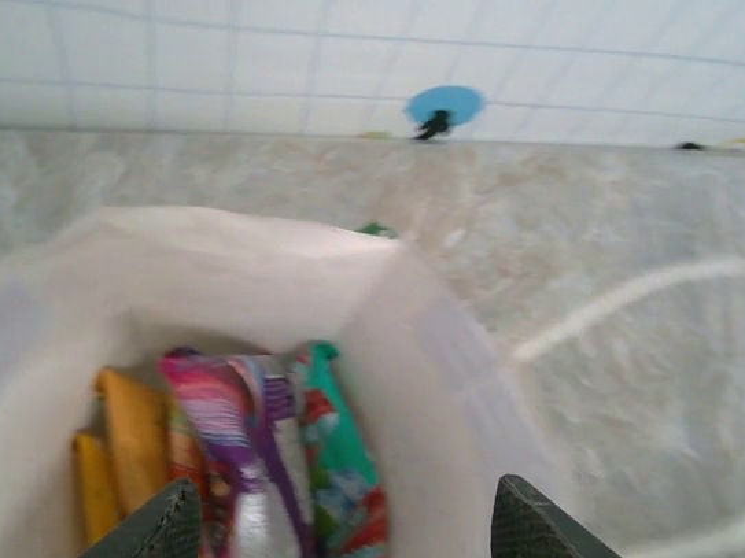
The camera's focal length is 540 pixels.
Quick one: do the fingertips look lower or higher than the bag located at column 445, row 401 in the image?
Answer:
lower
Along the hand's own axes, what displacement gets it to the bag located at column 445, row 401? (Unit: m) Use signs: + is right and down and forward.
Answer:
(0.046, 0.070, 0.128)
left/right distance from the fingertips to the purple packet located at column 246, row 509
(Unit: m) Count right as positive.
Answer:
-0.041
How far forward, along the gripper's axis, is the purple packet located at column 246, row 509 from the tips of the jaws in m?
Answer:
0.097
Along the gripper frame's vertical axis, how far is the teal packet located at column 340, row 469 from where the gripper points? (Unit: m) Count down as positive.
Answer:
0.149
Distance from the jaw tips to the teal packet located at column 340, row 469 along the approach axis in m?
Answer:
0.170
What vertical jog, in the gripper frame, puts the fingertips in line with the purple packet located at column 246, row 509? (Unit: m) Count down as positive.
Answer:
0.104
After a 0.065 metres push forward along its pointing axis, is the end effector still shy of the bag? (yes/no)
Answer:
yes
